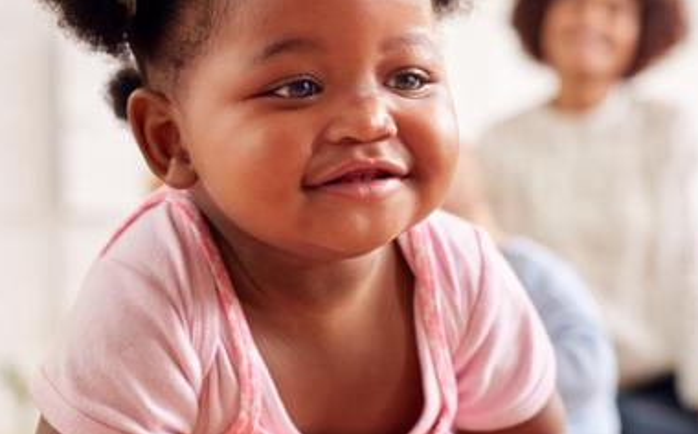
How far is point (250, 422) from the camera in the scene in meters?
0.85

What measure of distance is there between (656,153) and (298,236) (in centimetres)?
186

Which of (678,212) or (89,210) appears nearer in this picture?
(678,212)

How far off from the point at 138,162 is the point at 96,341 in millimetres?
3325

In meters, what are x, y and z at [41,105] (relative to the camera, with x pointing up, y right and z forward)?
(0.32, -0.88, 4.22)

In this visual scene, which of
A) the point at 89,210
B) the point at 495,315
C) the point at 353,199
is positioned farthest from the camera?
the point at 89,210

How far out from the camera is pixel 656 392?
102 inches

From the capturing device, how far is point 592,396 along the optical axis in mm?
1569

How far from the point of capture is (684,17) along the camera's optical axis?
260cm

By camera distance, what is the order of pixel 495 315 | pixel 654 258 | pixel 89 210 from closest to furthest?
1. pixel 495 315
2. pixel 654 258
3. pixel 89 210

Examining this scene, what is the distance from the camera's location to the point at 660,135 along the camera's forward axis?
8.47 feet

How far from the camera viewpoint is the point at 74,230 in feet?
13.8

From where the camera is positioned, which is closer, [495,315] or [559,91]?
[495,315]

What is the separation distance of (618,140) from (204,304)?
1825 mm

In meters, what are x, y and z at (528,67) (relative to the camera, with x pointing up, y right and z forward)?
(0.46, 0.55, 4.51)

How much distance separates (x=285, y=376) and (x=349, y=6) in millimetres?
234

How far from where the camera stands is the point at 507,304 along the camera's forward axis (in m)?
0.96

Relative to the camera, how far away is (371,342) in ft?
3.02

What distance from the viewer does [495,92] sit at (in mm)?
4402

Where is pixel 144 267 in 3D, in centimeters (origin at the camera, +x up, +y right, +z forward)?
(-3, -12, 85)

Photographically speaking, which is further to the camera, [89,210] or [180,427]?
[89,210]

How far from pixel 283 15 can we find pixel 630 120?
74.2 inches

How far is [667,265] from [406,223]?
5.97 ft
